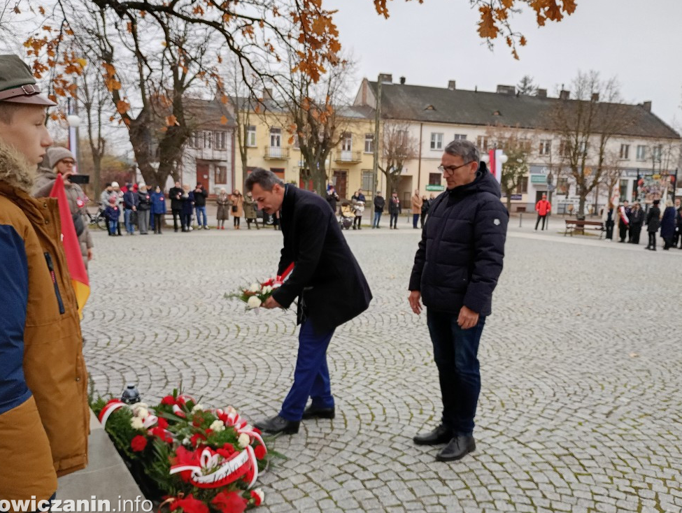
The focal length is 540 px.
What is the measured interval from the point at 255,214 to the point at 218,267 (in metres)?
12.2

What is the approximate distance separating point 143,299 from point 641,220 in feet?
66.4

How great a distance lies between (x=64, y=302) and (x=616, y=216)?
24613 millimetres

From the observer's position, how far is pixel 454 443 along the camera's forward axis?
3.50 m

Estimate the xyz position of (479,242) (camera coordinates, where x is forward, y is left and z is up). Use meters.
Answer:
(3.27, -0.85, 0.09)

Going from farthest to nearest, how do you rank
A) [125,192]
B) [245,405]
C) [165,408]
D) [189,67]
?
[125,192] → [189,67] → [245,405] → [165,408]

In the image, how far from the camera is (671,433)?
390 cm

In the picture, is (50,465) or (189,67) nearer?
(50,465)

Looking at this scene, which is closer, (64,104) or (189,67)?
(189,67)

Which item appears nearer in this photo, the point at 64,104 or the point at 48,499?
the point at 48,499

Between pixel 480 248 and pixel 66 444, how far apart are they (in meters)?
2.44

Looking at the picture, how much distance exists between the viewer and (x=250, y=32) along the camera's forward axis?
565 centimetres

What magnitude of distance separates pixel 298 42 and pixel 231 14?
692 mm

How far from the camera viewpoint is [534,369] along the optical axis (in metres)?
5.31

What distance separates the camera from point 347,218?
24859mm

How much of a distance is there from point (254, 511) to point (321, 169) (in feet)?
84.7

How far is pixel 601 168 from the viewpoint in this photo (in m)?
29.2

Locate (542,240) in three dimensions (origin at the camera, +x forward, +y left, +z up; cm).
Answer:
(2149, -810, 63)

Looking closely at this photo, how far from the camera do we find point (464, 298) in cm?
332

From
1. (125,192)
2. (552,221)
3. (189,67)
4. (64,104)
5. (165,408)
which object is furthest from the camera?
(552,221)

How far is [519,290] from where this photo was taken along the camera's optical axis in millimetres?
9711

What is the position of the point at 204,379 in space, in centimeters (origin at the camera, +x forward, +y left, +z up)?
(480, 122, -110)

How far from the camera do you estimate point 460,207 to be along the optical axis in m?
3.38
